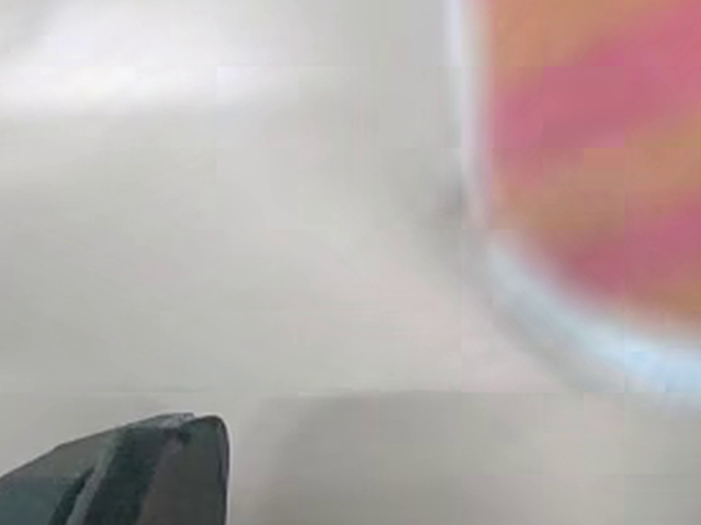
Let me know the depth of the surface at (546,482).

Somewhere near 10.1 cm.

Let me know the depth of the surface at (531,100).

Somewhere near 8.1 cm.

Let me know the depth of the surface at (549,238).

Somewhere near 9.2 cm.

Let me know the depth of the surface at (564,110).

Somewhere near 7.9 cm.

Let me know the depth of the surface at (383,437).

Somewhere near 10.8 cm.

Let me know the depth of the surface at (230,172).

Somewhere near 13.6 cm.

